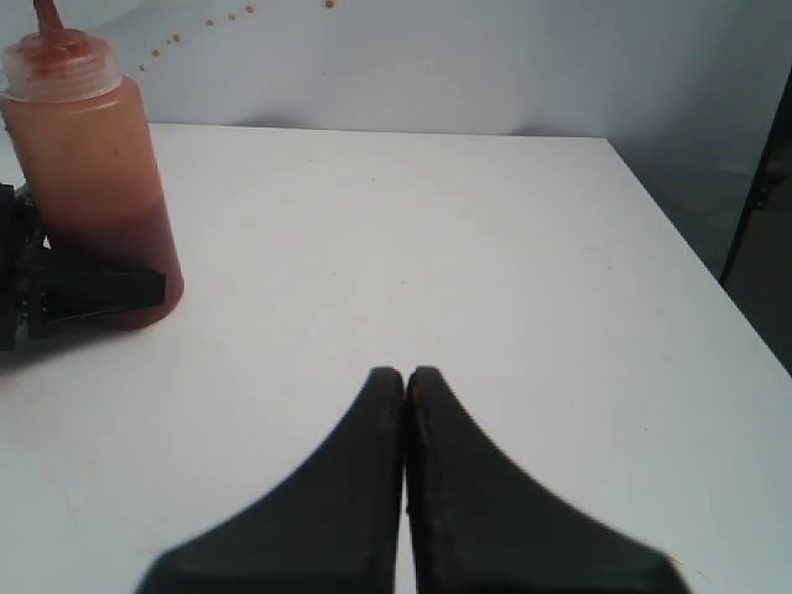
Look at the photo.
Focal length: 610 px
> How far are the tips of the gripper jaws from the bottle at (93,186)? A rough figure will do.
12 in
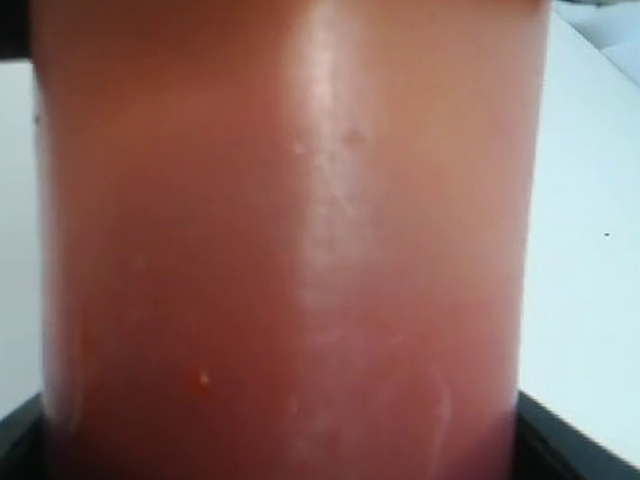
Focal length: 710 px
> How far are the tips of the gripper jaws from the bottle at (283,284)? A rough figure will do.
2 in
